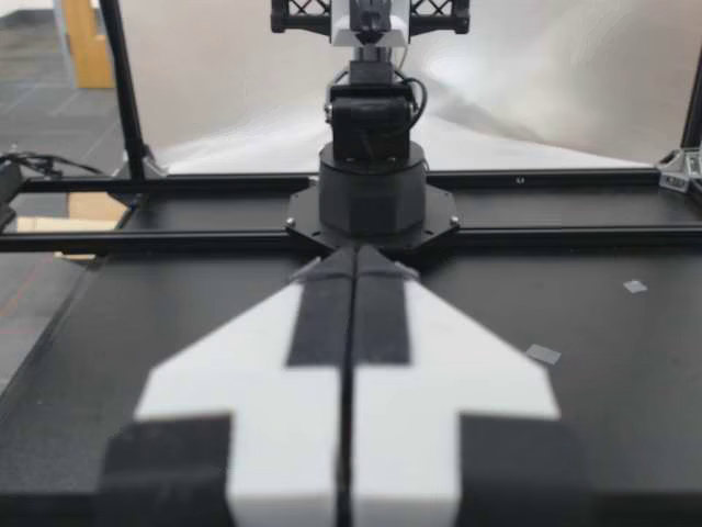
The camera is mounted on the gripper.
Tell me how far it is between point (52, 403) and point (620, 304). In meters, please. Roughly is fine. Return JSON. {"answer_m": 0.53}
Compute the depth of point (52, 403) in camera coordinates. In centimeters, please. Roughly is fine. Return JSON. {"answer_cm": 58}
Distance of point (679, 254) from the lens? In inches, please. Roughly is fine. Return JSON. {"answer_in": 31}
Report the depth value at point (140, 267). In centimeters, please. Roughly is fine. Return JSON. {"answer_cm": 78}
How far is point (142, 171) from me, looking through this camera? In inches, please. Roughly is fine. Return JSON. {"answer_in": 38}
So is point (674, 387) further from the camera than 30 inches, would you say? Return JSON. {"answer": false}
